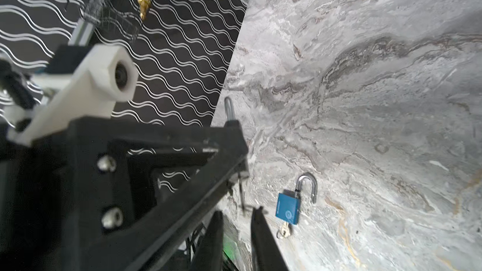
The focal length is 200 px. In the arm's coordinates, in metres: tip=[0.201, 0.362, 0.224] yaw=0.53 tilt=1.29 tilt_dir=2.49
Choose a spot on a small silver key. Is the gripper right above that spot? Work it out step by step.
Small silver key: pixel (284, 232)
Where the gripper would land: (235, 221)
Error right in the image ≈ -0.145 m (measured parallel to the ground, though from here the point appears right of the landing spot)
Error up in the image ≈ 0.018 m (measured parallel to the ground, though from here the point appears below the landing spot)
Image right, in the arm's axes = (cos(yaw), sin(yaw)) = (cos(0.53), sin(0.53)) = (0.863, 0.506)
Image up, in the arm's axes = (-sin(yaw), cos(yaw)) = (-0.506, 0.863)
Move = error right × image right + error up × image up = -0.145 × (0.863, 0.506) + 0.018 × (-0.506, 0.863) = (-0.134, -0.058) m
Target = tip + move = (0.201, 0.362) + (-0.134, -0.058) = (0.067, 0.304) m
Length of the move = √((-0.134)² + (-0.058)²) = 0.146 m
Lined up (within 0.02 m)? 0.146 ≥ 0.02, so no
